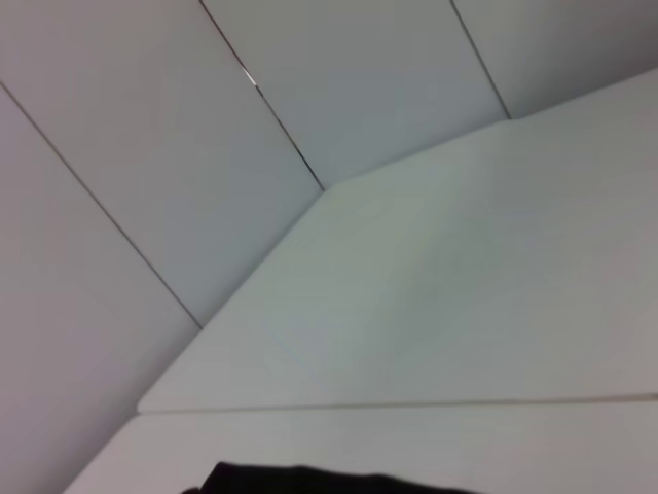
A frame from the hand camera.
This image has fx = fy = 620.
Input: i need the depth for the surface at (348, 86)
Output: 1.083 m
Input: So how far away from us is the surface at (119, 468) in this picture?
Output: 0.759 m
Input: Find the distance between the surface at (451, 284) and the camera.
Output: 0.659 m
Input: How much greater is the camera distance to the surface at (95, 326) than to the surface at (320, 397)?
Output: 0.299 m
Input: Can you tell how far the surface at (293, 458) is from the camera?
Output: 0.564 m
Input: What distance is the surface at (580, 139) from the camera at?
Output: 0.773 m
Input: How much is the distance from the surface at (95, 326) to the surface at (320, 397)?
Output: 0.453 m
